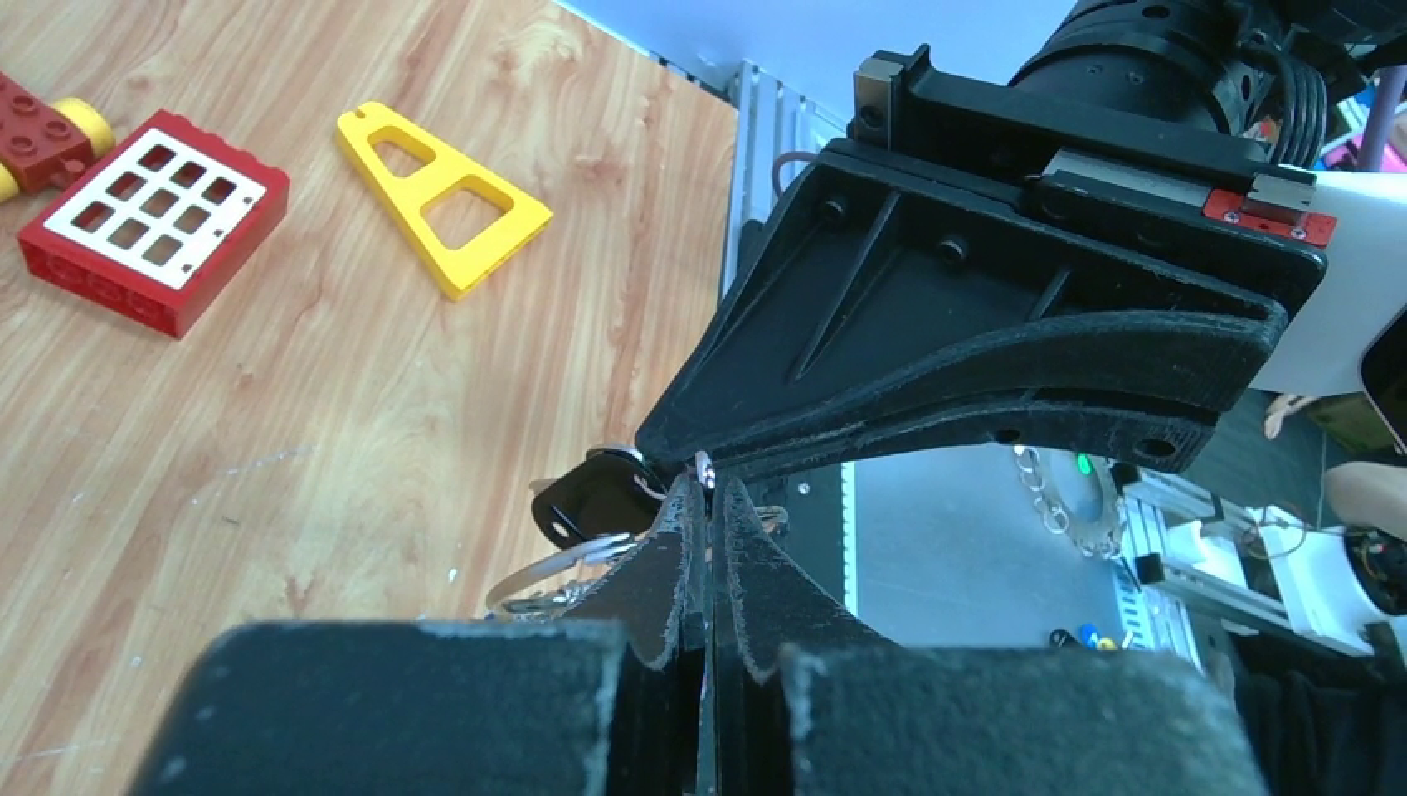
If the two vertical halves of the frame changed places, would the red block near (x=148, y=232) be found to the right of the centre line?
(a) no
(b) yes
(b)
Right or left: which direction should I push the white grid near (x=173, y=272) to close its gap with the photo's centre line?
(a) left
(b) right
(b)
